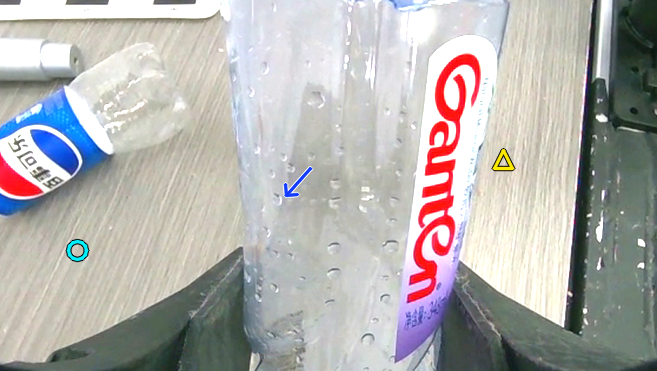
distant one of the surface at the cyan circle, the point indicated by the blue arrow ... the surface at the cyan circle
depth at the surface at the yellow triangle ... 37.1 centimetres
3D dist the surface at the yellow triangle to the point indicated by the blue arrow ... 30.8 centimetres
